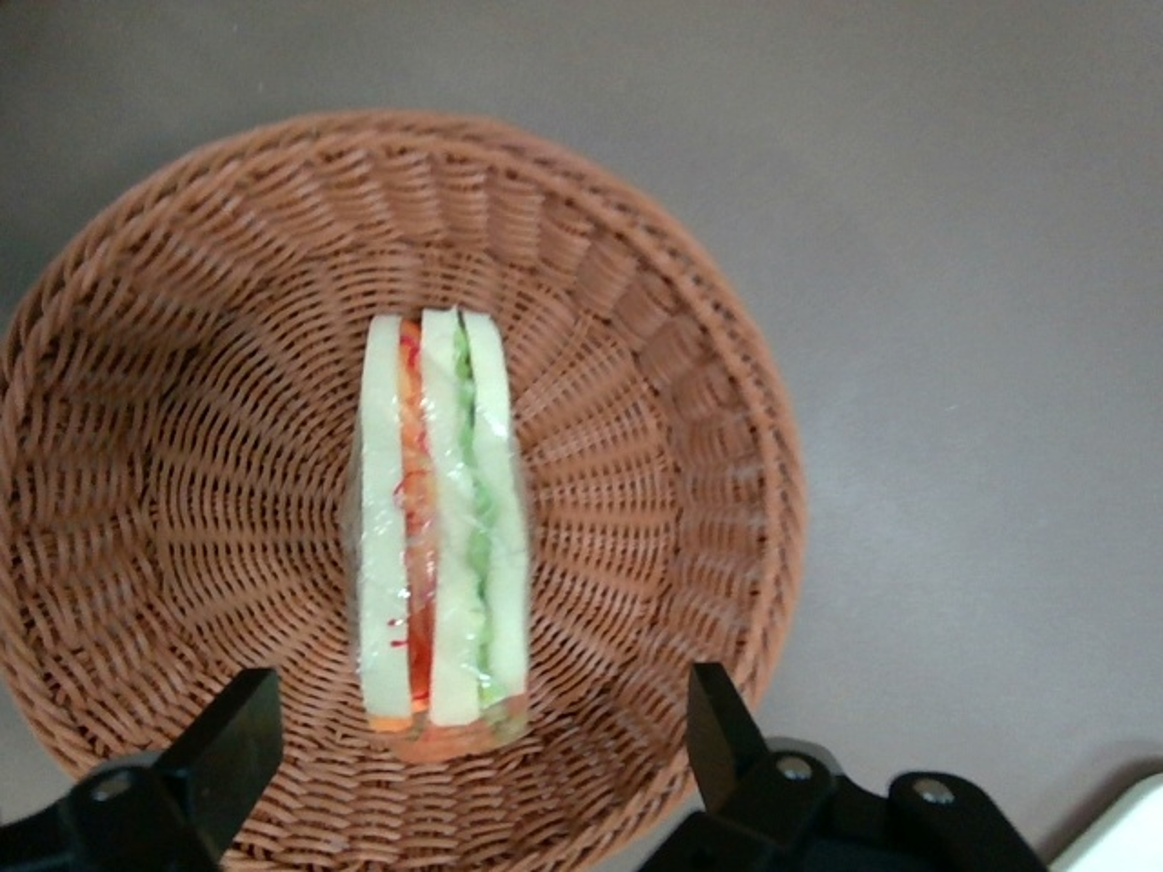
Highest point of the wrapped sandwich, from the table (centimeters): 12.6
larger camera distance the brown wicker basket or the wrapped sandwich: brown wicker basket
